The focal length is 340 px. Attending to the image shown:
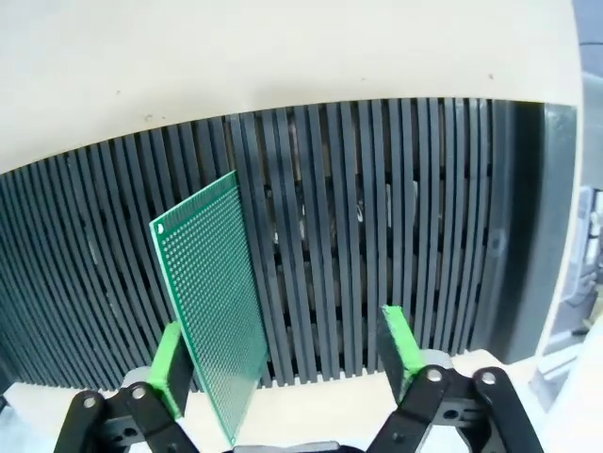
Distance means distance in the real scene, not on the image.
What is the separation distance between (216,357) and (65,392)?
0.746 ft

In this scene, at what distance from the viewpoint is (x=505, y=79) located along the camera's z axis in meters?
0.173

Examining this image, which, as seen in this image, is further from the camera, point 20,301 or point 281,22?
point 20,301

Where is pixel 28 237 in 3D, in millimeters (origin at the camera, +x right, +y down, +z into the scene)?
(-176, 2, 170)

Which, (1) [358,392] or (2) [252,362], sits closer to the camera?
(2) [252,362]

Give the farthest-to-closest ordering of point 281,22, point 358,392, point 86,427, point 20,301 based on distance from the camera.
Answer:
point 358,392 > point 20,301 > point 281,22 > point 86,427

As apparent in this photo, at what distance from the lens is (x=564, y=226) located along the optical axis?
16.3cm

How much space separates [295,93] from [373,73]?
0.045 m

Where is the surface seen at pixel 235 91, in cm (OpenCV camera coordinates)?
(-3.6, -7.7, 17.0)

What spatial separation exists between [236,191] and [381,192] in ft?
0.244

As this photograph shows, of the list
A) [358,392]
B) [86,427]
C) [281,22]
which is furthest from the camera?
[358,392]

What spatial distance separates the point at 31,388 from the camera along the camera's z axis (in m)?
0.239

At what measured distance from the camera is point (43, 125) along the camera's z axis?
165mm

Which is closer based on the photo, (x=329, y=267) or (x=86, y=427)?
(x=86, y=427)

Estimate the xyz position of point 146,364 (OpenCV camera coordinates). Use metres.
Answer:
(-0.109, 0.091, 0.210)

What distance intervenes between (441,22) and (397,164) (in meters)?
0.094

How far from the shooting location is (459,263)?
196 mm

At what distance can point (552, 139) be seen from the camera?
145 mm

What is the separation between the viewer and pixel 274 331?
0.206 metres

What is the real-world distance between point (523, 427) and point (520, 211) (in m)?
0.142

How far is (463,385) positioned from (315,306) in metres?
0.119

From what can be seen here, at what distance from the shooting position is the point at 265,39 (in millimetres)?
161

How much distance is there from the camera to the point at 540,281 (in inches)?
6.99
